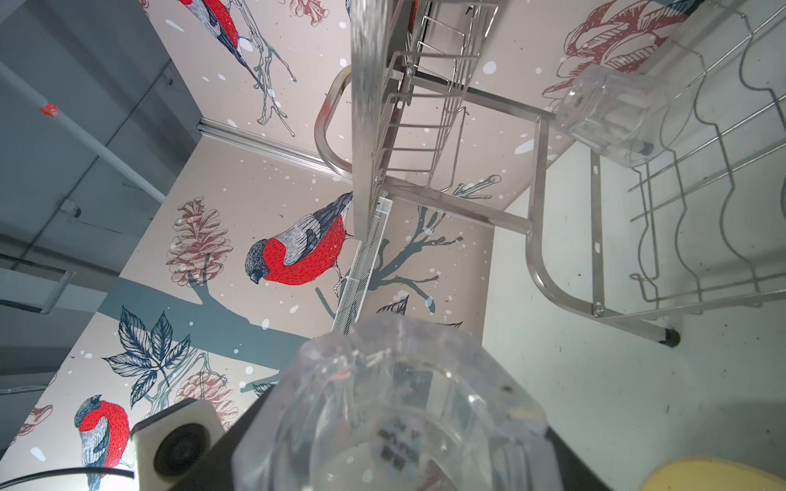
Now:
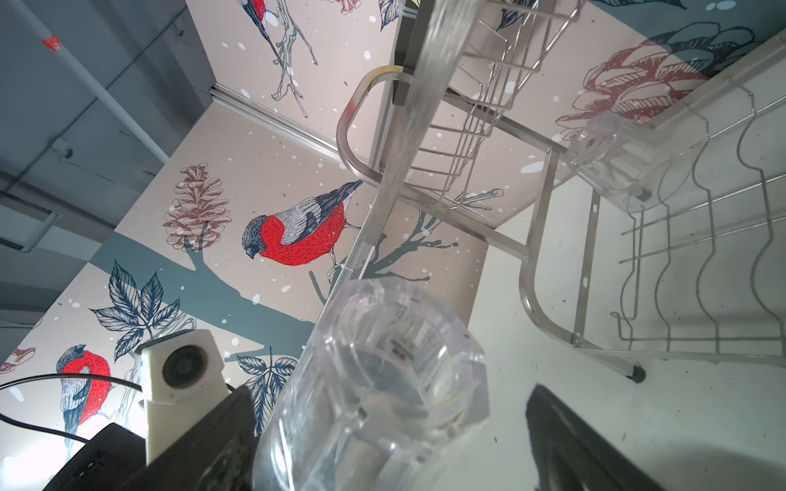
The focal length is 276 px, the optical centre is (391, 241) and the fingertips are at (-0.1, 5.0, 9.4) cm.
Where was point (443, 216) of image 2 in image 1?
[436, 201]
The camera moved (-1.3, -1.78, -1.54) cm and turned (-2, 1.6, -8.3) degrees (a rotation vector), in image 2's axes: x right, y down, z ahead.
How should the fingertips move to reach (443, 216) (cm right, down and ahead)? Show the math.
Match in image 1: (436, 201)
Lens distortion: small
Without the rotation = (436, 201) rotated by (2, -1.6, 8.3) degrees = (434, 198)
Shift in y = 198 - 216 = -18 px
Pixels from centre = 198 - 241 = -43 px
Depth = (focal length × move down - pixels from centre × move ahead) / shift = (276 × (-1.78) - (-43) × (-1.54)) / (-18) = (-491.28 - 66.22) / (-18) = -557.5 / (-18) = 31.0 cm
Right of the camera ≈ 5.8 cm
Down from the camera ≈ -2.6 cm
Offset = (right, down, depth) - fingertips = (5.8, -2.6, 31.0) - (-0.1, 5.0, 9.4) = (5.9, -7.6, 21.6) cm
Would closing now pinch that exact spot? no
